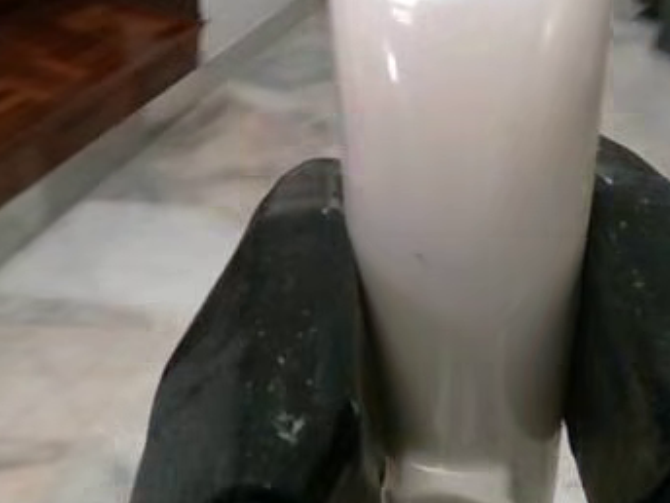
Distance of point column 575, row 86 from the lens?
5.9 cm
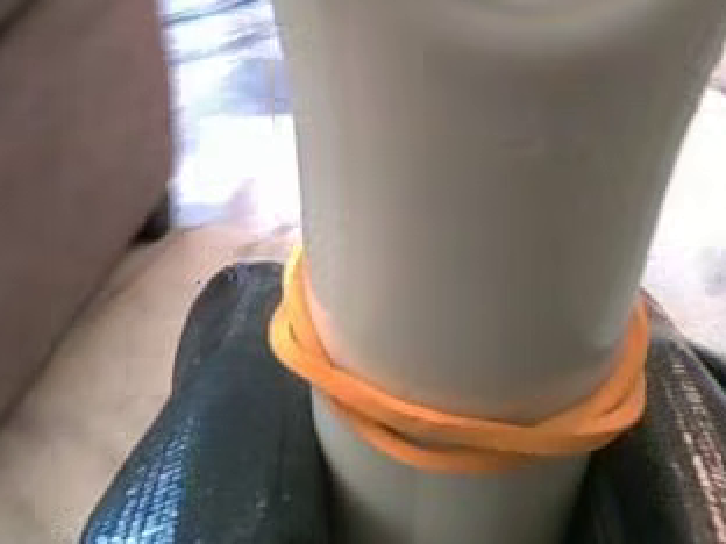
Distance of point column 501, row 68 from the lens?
7.2 cm
